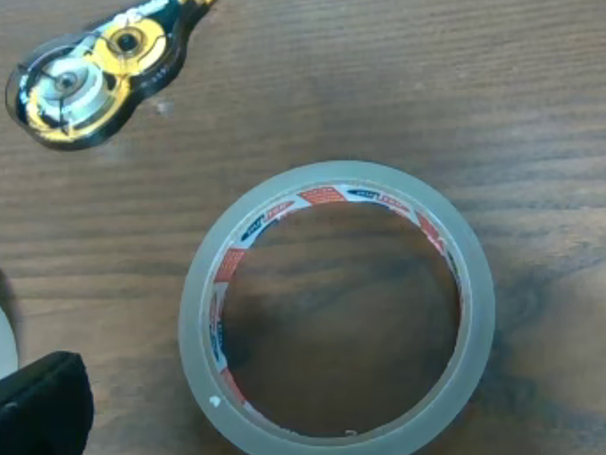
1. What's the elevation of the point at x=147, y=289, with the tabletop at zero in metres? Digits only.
0.000
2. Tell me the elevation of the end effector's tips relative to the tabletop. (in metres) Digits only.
0.078
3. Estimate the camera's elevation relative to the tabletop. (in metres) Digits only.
0.177
